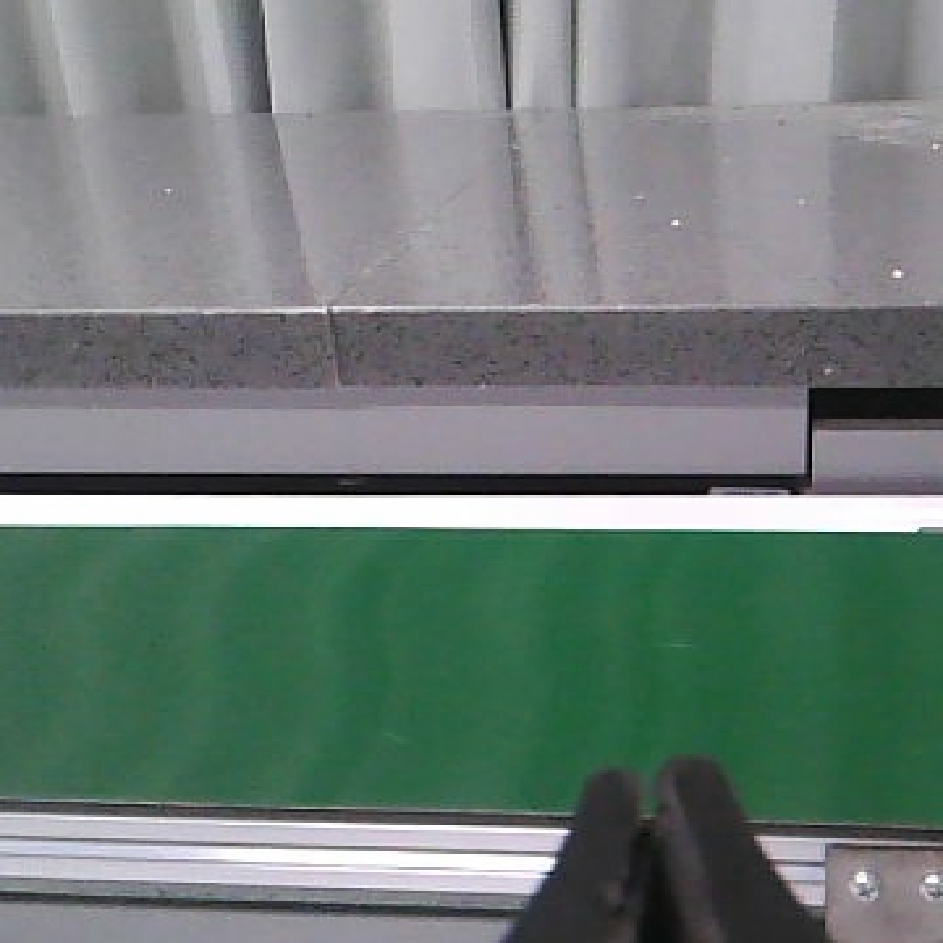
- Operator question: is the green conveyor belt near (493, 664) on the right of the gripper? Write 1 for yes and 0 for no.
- 0
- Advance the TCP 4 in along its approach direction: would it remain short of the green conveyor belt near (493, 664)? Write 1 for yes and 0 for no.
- 1
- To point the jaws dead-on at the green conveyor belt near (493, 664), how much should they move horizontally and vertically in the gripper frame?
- left by 1.8 in; down by 3.9 in
